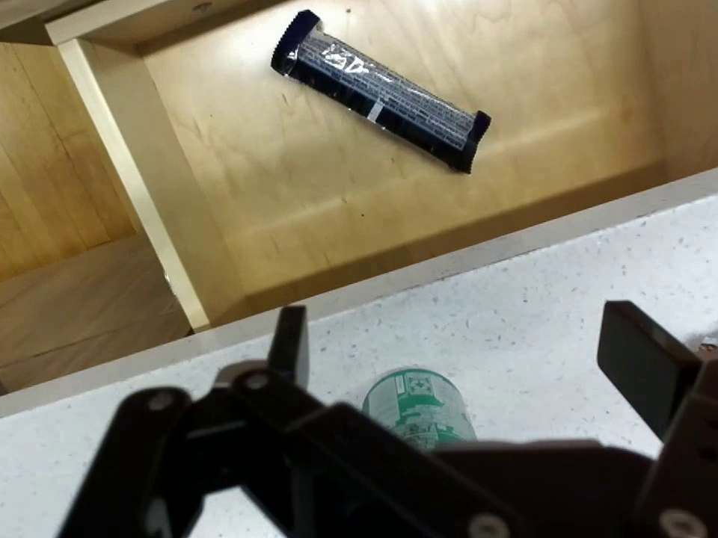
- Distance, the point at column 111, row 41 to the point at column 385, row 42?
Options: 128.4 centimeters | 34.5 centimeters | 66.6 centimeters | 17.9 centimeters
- 17.9 centimeters
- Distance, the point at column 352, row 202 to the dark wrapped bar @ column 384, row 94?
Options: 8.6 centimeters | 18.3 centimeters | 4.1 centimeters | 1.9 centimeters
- 8.6 centimeters
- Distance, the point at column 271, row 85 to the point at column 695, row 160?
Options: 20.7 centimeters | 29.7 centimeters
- 29.7 centimeters
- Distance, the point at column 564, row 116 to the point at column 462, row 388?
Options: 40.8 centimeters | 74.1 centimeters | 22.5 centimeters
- 22.5 centimeters
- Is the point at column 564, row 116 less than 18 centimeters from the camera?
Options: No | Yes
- No
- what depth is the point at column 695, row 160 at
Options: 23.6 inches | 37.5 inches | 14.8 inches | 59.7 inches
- 14.8 inches
